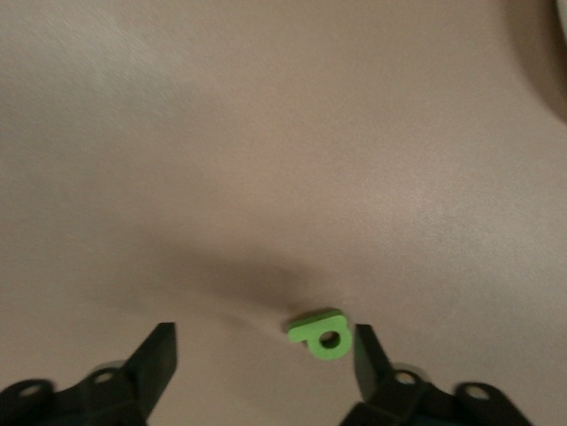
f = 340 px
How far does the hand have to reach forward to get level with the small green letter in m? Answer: 0.016 meters.
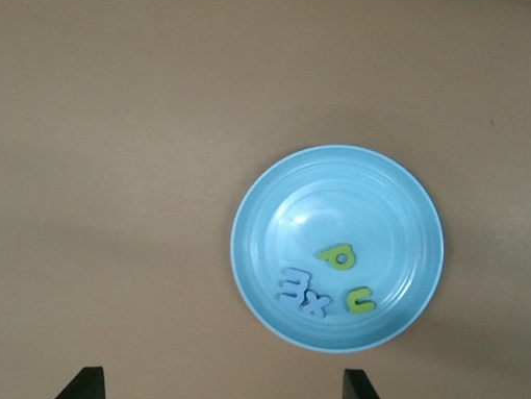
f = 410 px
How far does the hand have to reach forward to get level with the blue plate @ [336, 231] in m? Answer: 0.243 meters.
